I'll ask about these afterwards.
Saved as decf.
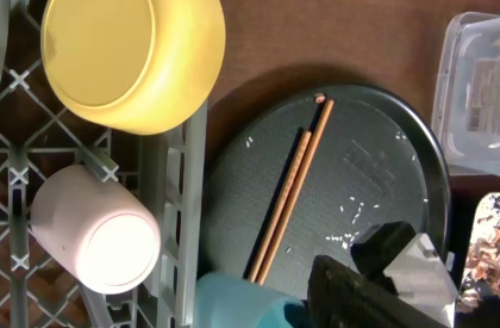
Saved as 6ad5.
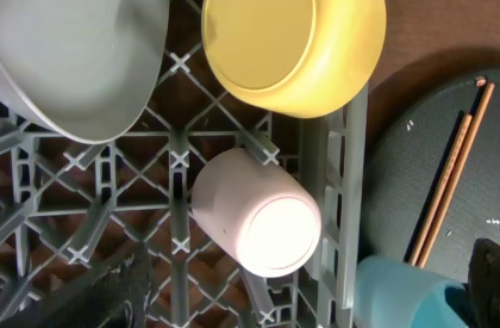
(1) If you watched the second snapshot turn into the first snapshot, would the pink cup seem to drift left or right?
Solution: Left.
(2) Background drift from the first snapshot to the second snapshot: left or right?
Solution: Right.
